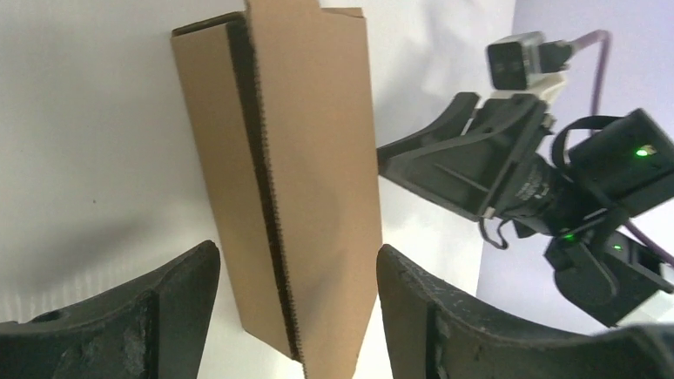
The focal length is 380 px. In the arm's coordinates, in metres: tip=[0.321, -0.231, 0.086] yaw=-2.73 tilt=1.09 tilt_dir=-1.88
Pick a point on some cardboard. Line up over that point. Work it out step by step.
Cardboard: at (272, 62)
Where the gripper would land: (185, 222)
Error right in the image ~ -0.010 m, after correcting for the viewing angle (in raw pixels, the point is right of the landing spot)
Error up in the image ~ 0.070 m
Image right, in the arm's axes = (cos(yaw), sin(yaw)) = (cos(-2.73), sin(-2.73)) = (-0.916, -0.400)
Image up, in the arm's axes = (-sin(yaw), cos(yaw)) = (0.400, -0.916)
Move = error right * image right + error up * image up = -0.010 * (-0.916, -0.400) + 0.070 * (0.400, -0.916) = (0.037, -0.060) m
New position = tip + move = (0.321, -0.231) + (0.037, -0.060) = (0.358, -0.291) m
Length of the move = sqrt(0.037**2 + (-0.060)**2) = 0.070 m
Lined up before moving (within 0.02 m)? 0.070 >= 0.02, so no
